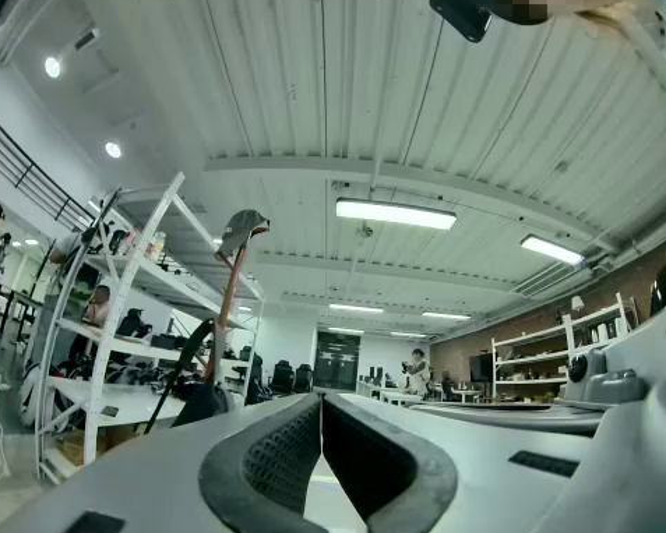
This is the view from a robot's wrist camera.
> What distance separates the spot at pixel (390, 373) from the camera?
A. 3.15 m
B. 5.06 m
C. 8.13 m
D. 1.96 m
B.
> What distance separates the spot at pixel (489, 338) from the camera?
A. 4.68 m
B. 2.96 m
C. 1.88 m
A.
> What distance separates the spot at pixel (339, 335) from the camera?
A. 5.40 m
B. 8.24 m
A.
